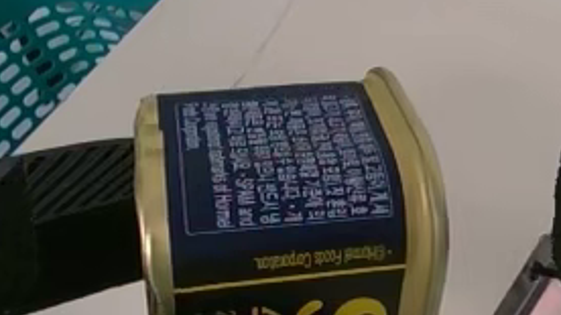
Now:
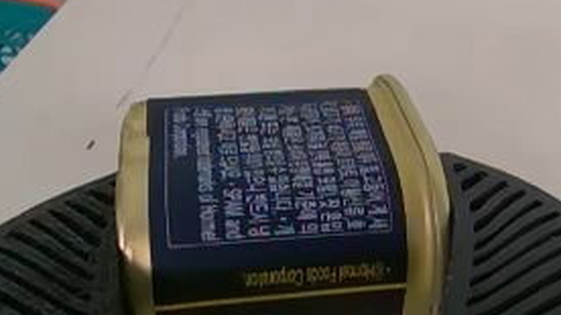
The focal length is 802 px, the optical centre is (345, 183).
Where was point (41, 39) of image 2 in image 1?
[151, 19]
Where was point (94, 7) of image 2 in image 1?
out of view
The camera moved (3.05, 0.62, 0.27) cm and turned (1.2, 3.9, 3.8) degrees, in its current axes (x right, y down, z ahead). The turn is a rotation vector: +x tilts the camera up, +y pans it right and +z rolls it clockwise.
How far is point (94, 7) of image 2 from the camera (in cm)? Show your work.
Same point in image 1: out of view, so can't triangulate
Depth by eye ~ 58.7 cm
